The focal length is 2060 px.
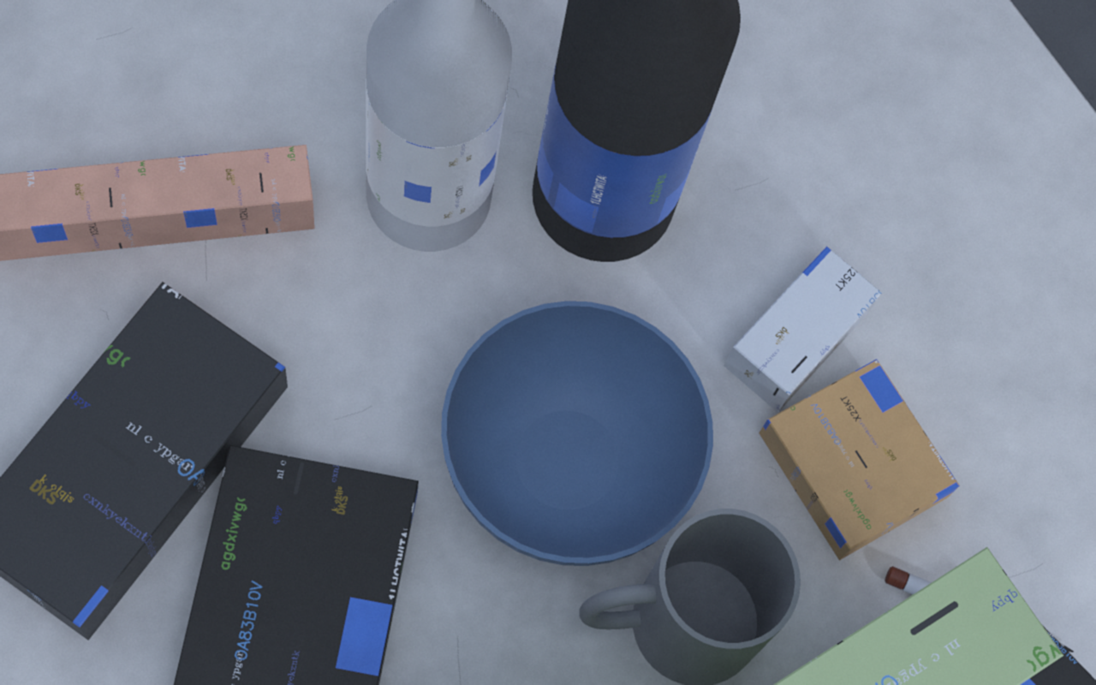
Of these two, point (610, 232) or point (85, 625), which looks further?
point (610, 232)

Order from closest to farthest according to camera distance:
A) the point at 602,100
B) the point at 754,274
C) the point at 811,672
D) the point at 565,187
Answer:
the point at 811,672
the point at 602,100
the point at 565,187
the point at 754,274

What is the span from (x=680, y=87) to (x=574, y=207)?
17.2 centimetres

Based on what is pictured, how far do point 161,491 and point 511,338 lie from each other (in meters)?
0.213

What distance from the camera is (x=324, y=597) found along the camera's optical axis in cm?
112.9

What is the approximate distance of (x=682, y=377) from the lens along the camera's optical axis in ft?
3.822

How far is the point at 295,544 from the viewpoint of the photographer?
113.8 centimetres

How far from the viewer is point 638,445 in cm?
119.7

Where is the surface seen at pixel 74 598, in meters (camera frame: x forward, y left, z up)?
(1.109, 0.255, -0.138)

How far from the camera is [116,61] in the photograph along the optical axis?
1.258 m

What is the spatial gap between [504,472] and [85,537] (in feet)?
0.782

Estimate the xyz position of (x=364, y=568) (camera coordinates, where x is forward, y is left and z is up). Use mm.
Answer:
(1136, 101, -125)

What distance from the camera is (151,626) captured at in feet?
3.762

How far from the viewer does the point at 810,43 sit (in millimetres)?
1302

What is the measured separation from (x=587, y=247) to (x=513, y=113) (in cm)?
10.6

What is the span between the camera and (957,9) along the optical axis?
1.319 meters

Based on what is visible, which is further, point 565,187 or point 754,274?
point 754,274
